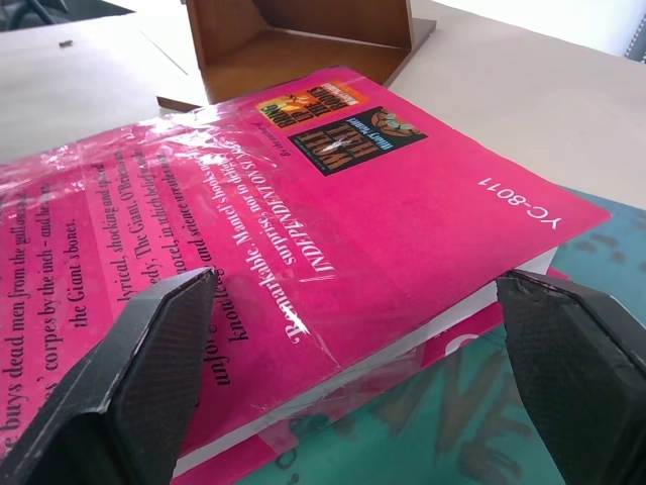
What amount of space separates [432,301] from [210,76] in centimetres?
30.1

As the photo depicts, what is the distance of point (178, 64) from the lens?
1.188 ft

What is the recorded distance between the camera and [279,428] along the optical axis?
11.1cm

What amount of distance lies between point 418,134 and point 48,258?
13.6cm

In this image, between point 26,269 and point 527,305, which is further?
point 26,269

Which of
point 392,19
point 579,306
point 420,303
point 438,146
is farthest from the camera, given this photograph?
point 392,19

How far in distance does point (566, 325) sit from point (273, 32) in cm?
41.9

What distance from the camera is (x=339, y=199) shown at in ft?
0.43

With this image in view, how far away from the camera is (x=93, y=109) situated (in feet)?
1.01

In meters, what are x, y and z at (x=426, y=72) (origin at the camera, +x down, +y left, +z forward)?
(-0.146, -0.092, 0.338)

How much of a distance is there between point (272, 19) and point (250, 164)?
330 millimetres

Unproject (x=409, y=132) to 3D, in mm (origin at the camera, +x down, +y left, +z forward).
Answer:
(-44, -36, 160)

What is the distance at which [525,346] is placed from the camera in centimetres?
8.6

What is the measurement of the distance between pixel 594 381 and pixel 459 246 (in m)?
0.06

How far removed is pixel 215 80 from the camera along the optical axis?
324mm

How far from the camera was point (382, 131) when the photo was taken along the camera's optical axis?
0.16 metres

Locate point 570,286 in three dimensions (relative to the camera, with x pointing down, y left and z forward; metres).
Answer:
(0.009, -0.050, 0.078)

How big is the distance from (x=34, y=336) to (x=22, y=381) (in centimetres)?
1.1

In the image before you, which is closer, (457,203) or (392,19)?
(457,203)

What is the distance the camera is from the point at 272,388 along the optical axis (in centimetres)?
9.0

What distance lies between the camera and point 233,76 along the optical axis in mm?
329

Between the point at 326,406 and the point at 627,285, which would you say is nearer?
the point at 326,406

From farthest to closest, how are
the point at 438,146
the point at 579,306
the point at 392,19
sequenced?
1. the point at 392,19
2. the point at 438,146
3. the point at 579,306
